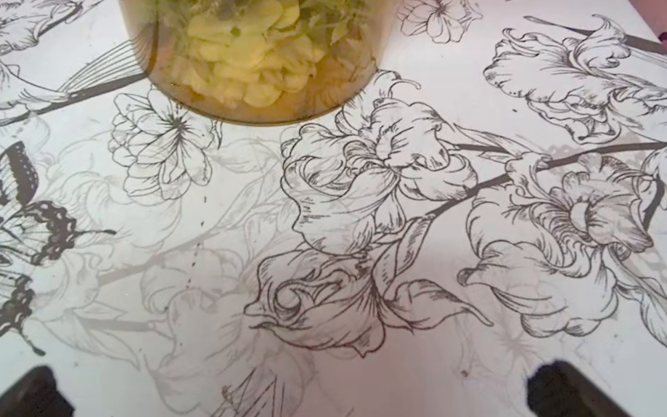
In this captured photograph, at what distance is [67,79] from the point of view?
9.01 inches

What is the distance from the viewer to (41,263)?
18.8cm

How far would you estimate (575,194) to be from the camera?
0.798ft

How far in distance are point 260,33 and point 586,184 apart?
0.17m

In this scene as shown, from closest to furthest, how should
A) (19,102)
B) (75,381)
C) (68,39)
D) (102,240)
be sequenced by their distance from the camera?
(75,381)
(102,240)
(19,102)
(68,39)

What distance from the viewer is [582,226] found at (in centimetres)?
23.5

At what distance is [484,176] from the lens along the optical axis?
24.0 cm

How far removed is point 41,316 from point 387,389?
4.99 inches

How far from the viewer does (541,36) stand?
11.72 inches

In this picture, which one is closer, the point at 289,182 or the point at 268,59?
the point at 268,59

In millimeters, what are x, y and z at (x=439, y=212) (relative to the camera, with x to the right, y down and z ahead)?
(46, 0, 227)

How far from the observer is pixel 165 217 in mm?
205

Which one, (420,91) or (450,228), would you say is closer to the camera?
(450,228)

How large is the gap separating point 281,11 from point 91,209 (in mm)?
110

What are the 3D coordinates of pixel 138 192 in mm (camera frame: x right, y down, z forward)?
(-85, -7, 208)

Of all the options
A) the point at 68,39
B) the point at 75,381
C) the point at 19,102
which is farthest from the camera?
the point at 68,39

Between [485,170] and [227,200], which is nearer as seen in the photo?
[227,200]

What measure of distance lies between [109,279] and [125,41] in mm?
126

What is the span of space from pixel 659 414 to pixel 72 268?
0.22 m

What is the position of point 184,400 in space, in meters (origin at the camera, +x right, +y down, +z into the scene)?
(-0.051, 0.059, 0.176)

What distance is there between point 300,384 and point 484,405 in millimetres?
66

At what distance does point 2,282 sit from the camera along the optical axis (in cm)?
18.2

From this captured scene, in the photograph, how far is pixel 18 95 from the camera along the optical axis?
0.722 ft
